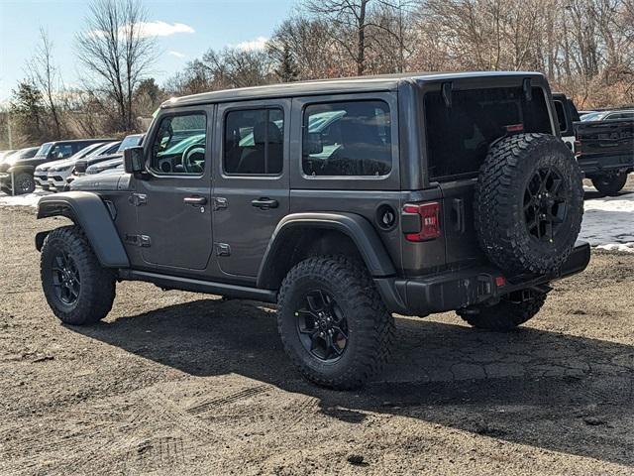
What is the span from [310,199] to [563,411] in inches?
77.3

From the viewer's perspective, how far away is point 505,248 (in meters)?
4.32

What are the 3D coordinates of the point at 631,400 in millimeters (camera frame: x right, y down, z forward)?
(1841, 948, 4352)

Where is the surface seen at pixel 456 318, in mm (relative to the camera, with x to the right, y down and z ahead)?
(1203, 698, 6426)

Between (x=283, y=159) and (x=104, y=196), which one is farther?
(x=104, y=196)

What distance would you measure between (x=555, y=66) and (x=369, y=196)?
1598 inches

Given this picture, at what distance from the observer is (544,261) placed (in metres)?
4.47

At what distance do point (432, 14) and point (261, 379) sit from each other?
32.0m

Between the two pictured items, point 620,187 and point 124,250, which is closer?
point 124,250

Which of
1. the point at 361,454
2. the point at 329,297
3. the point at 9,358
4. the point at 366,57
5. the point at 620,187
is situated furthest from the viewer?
the point at 366,57

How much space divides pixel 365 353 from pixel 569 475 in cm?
144

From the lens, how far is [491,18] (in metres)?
32.6

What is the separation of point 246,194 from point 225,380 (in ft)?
4.18

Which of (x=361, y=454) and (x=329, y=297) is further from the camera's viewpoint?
(x=329, y=297)

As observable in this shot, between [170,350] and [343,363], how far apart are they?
180 centimetres

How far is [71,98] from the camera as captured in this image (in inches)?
1875

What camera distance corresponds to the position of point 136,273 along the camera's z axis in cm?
616

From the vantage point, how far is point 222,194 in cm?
533

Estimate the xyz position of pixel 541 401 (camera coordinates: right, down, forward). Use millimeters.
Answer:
(1319, 958, 4371)

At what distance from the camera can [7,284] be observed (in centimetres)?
877

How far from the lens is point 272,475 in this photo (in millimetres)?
3539

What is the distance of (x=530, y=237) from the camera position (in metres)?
4.41

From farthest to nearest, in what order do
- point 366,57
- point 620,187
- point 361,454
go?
1. point 366,57
2. point 620,187
3. point 361,454
